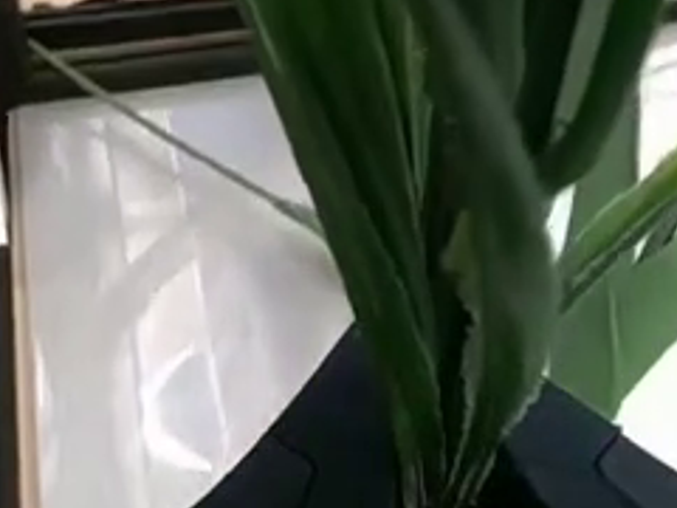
Depth estimate for the point at <675, 506>, please. I need it in centimetres. A rough figure will do. Tell me briefly. It's about 6 cm away.
Depth estimate for the point at <362, 371>, please. I need it in centimetres. A rough figure will do. Tell me briefly. It's about 9 cm away.
Depth estimate for the point at <675, 450>, please. I need it in centimetres. A rough figure will do. Tell me briefly. It's about 40 cm away.
Depth estimate for the point at <173, 4>, please. I need it in centimetres. A rough figure will do. Tell me briefly. It's about 61 cm away.
Depth estimate for the point at <196, 447>, please. I need it in centimetres. A rough figure will do. Tell me briefly. It's about 40 cm away.
Depth estimate for the point at <26, 461>, please. I need it in centimetres. A rough figure will do. Tell me briefly. It's about 39 cm away.
At what distance from the camera does the point at <616, 436> appear, in centimetres? A rough figure will do. Tell me briefly. Looks like 8 cm.
